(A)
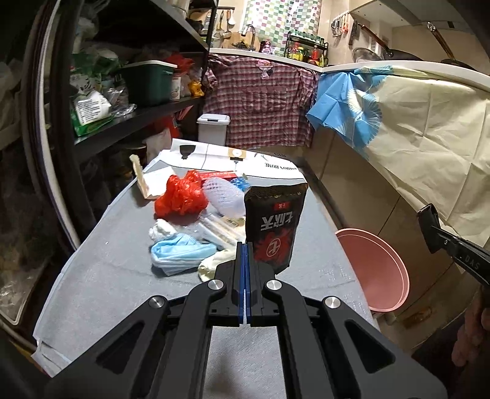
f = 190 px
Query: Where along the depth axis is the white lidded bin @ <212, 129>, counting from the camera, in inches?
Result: 42.0in.
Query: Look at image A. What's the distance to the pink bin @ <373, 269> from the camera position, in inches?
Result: 16.7in.
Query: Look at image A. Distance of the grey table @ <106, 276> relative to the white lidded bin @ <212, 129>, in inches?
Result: 40.3in.
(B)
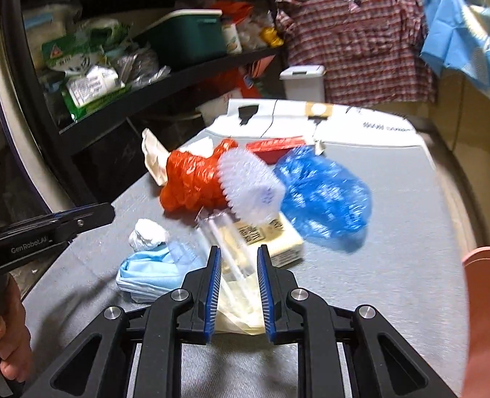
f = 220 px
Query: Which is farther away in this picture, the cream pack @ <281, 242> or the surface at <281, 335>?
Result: The cream pack @ <281, 242>.
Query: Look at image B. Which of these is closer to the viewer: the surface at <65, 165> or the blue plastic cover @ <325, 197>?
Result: The blue plastic cover @ <325, 197>.
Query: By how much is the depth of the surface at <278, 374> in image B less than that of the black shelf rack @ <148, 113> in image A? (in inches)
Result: 13.3in.
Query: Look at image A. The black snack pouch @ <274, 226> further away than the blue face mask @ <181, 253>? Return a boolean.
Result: False
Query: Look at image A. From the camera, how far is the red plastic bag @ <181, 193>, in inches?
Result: 12.0in.
